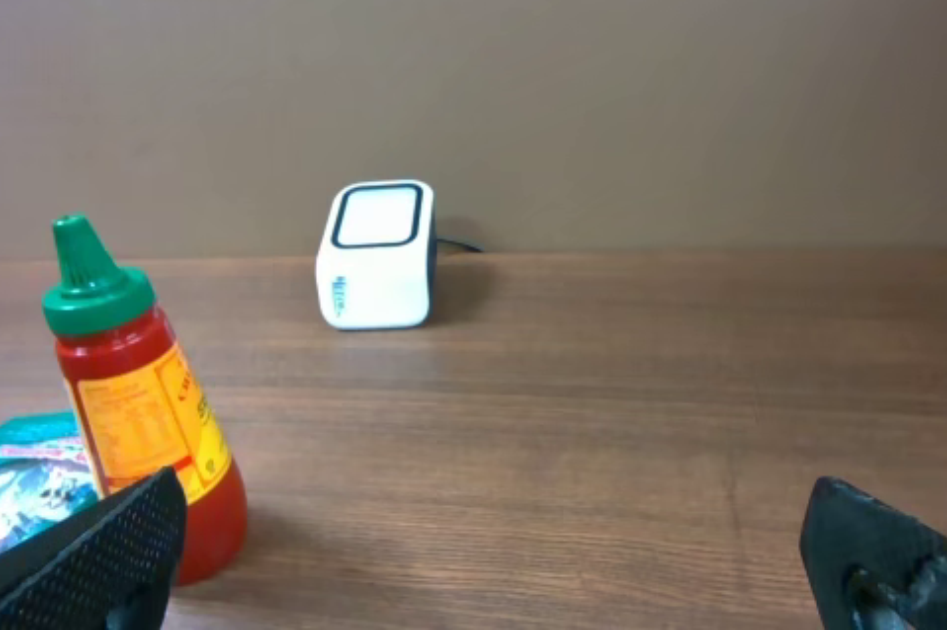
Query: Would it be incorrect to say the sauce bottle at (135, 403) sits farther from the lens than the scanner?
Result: Yes.
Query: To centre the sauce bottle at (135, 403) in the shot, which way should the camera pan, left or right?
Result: Left.
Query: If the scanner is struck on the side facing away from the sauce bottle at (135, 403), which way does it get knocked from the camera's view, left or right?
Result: Left.
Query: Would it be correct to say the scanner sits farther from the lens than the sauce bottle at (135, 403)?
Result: Yes.
